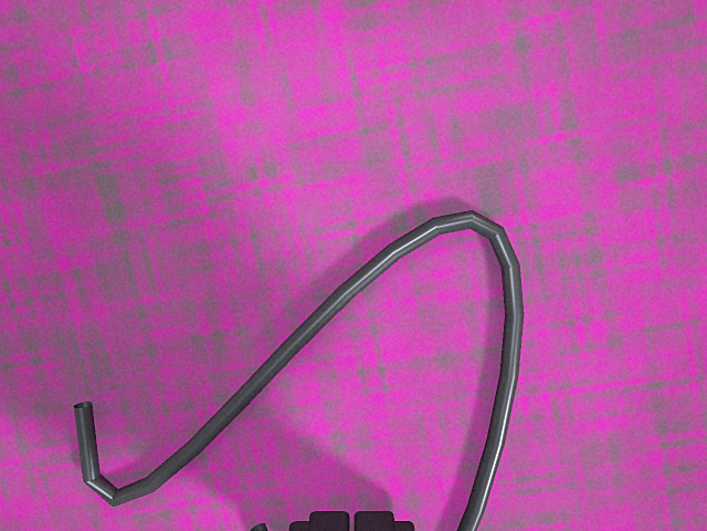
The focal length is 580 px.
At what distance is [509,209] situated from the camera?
0.404 feet

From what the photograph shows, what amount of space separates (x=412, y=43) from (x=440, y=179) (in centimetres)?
2.8

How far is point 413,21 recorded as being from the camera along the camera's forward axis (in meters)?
0.119

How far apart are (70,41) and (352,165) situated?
67 millimetres

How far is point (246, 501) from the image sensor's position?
5.46 inches

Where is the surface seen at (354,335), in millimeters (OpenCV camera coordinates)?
(0, 16, 130)

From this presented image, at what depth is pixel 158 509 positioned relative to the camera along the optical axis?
141 mm

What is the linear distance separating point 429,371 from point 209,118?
0.242ft

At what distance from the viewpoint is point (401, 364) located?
131 millimetres

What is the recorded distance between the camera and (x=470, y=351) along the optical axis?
0.423 ft

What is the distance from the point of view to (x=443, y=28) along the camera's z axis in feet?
0.389

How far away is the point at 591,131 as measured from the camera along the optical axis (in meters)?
0.120

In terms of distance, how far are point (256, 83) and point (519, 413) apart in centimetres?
9.3

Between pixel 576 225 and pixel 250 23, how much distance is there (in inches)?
3.18

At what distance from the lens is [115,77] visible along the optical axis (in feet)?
0.411

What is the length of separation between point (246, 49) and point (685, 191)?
9.6cm

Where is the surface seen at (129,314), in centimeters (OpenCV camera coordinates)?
(-5.2, 1.1, 13.4)

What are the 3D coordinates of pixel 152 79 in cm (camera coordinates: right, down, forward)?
(-4.3, -4.0, 12.5)
